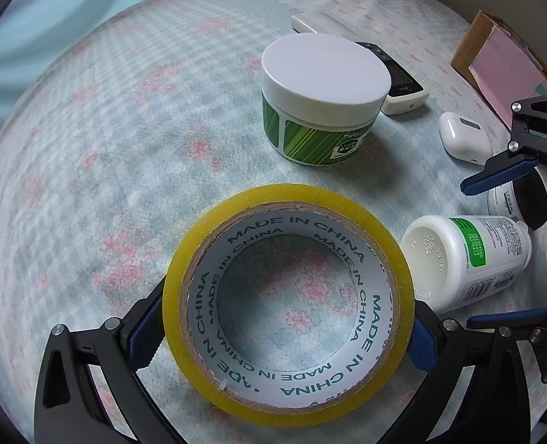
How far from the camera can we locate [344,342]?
0.10 metres

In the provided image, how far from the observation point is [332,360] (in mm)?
94

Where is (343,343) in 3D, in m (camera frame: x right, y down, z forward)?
(0.035, 0.063, 0.102)

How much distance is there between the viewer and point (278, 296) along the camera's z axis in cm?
11.0

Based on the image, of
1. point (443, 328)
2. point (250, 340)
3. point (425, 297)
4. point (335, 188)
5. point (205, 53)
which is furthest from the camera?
point (205, 53)

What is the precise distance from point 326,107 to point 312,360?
0.12m

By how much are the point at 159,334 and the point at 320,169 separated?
12.1 centimetres

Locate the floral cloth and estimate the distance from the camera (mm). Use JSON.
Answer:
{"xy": [97, 169], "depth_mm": 130}

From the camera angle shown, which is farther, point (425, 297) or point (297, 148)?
point (297, 148)

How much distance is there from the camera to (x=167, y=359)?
9.9cm

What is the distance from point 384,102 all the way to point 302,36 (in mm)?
78

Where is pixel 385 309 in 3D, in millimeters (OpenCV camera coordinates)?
(43, 35, 77)

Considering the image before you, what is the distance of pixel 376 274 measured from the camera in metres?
0.08

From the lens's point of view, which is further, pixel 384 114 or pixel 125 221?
pixel 384 114

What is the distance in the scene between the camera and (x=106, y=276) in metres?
0.11

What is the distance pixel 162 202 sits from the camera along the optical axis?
0.406ft

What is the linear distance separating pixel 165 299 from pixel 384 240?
0.277 ft

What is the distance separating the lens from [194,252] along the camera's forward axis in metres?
0.08
